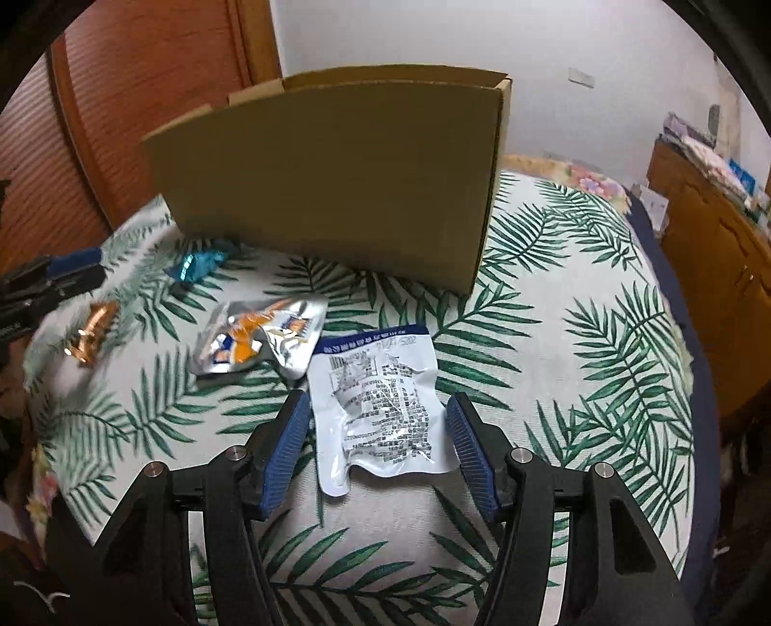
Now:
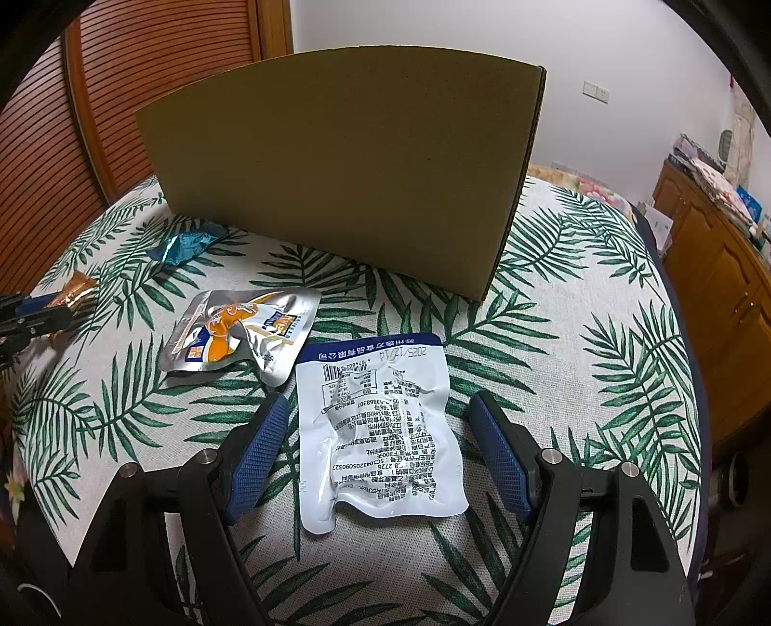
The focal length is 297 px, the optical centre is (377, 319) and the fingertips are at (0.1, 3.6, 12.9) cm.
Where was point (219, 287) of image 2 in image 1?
[236, 298]
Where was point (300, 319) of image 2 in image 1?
[312, 321]
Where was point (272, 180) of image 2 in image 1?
[275, 202]
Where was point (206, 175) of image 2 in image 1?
[214, 199]
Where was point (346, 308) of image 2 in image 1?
[351, 309]
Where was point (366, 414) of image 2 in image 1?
[369, 392]
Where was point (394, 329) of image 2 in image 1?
[393, 324]
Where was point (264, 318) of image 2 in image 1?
[280, 323]
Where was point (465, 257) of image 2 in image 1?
[449, 258]
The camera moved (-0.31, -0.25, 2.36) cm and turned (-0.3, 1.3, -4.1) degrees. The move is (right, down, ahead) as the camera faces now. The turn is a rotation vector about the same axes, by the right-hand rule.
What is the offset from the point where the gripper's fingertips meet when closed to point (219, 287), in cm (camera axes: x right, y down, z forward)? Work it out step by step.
Same point in image 1: (236, 298)
Lens distortion: too large to triangulate
Depth by eye ≈ 17.0 cm
Right of the camera ≈ -10.0 cm
Down from the camera ≈ -2.0 cm
Offset = (right, down, depth) - fingertips = (-10.0, -2.0, 17.0) - (0.1, 3.6, 12.9) = (-10.1, -5.6, 4.1) cm
Between the fingers? no
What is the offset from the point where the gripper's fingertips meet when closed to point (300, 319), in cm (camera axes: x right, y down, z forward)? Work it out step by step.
Same point in image 1: (312, 321)
Lens distortion: small
Corrected for the turn = (312, 321) rotated by (0.3, -1.3, 4.1) degrees = (305, 315)
Disparity in x = 305 - 300 = 5 px, too small to triangulate
Depth by eye ≈ 14.5 cm
Right of the camera = (x - centre x) * depth / focal length = (300 - 377) * 14.5 / 297 = -3.8 cm
Down from the camera = (y - centre y) * depth / focal length = (319 - 319) * 14.5 / 297 = 0.0 cm
Offset = (right, down, depth) - fingertips = (-3.8, 0.0, 14.5) - (0.1, 3.6, 12.9) = (-3.9, -3.6, 1.6) cm
Between the fingers? no
